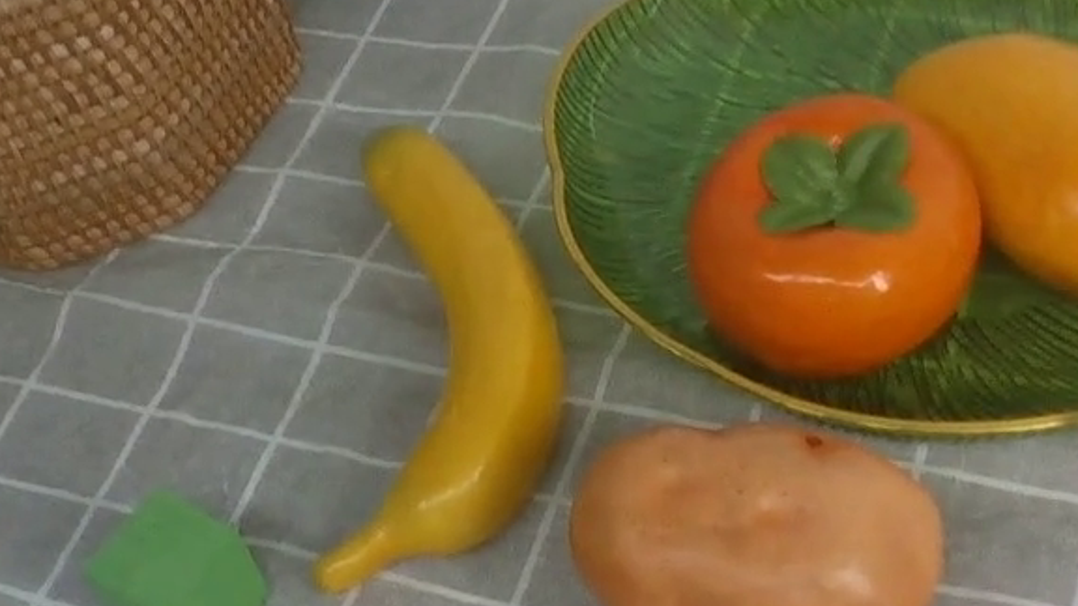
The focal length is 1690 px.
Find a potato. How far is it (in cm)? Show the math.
Pixel: (753, 547)
Edge pixels: (571, 551), (944, 551)
Apparent size = 944 - 571 = 373 px
Real size ≈ 9.3 cm
Depth = focal length * real size / apparent size = 1690 * 9.3 / 373 = 42.1 cm
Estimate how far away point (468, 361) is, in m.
0.515
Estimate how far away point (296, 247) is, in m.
0.611
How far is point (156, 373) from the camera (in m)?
0.589
